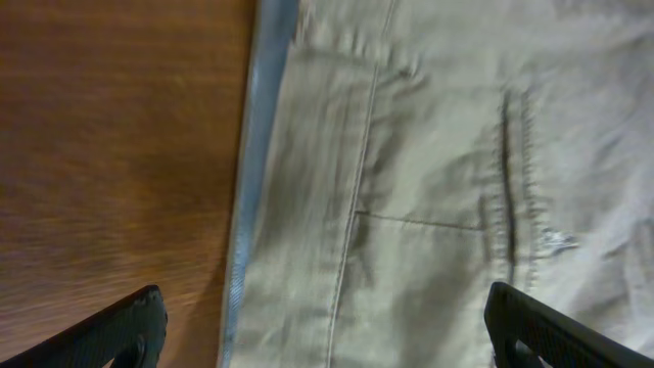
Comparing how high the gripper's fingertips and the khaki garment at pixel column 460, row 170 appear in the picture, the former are lower.
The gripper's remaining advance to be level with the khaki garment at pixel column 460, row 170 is 3 in.
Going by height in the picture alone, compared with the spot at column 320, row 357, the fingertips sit higher.
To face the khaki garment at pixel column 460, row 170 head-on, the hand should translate 3 in right and 0 in up.
